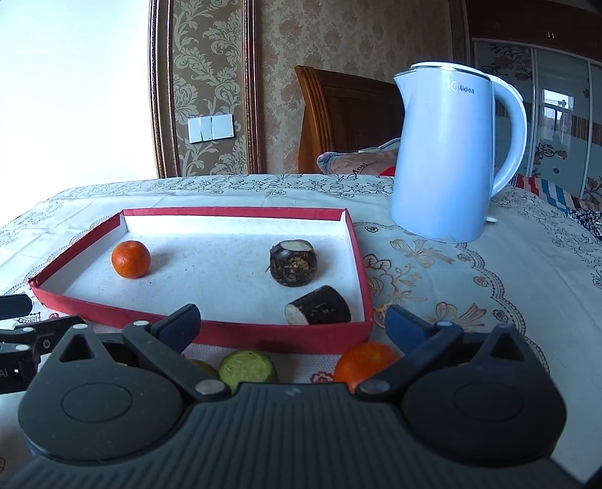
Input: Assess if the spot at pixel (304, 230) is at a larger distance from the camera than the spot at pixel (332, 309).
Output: Yes
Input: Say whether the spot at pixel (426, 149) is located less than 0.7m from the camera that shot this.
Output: Yes
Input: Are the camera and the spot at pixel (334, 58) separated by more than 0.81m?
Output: Yes
